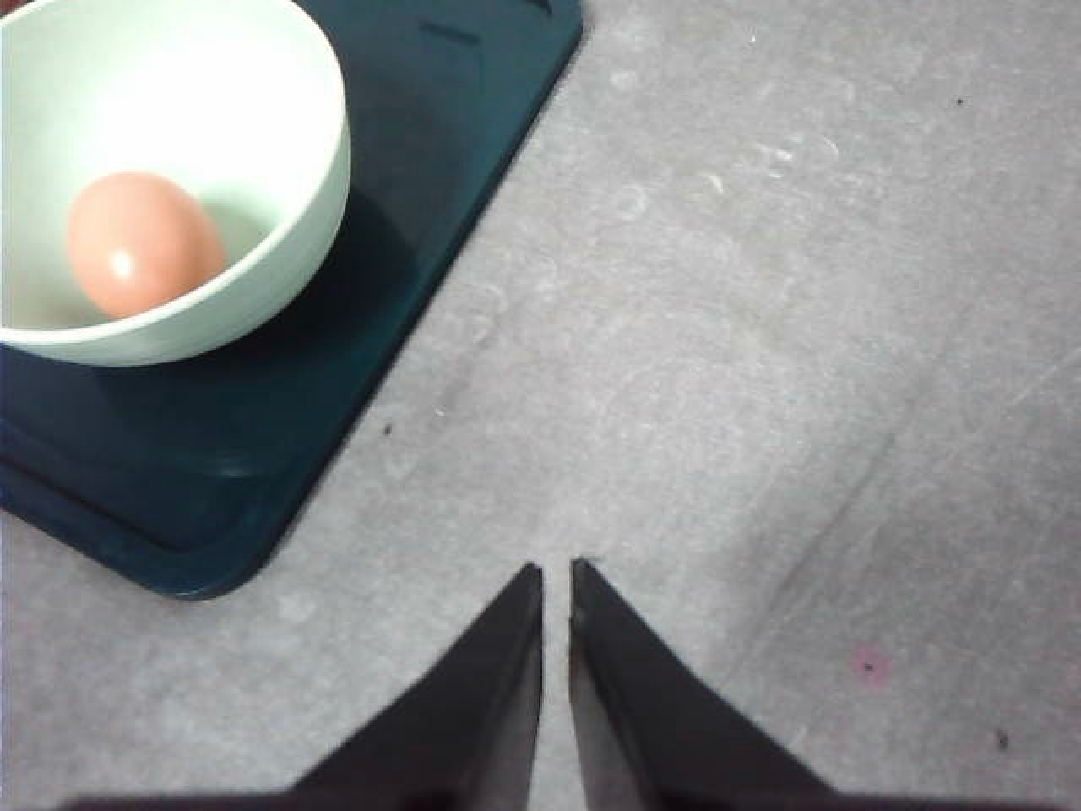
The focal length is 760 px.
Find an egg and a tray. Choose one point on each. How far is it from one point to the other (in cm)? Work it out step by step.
Egg: at (144, 244), depth ≈ 22.0 cm
Tray: at (203, 458), depth ≈ 24.1 cm
Gap across the image ≈ 6.3 cm
Depth gap = 24.1 − 22.0 = 2.1 cm
Straight-line distance = √(gap across the image² + depth gap²) = √(6.3² + 2.1²) = 6.6 cm
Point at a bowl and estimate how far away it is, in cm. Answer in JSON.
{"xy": [287, 151], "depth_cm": 25.6}
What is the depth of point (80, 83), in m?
0.246
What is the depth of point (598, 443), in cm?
23.9
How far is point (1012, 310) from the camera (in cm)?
24.9
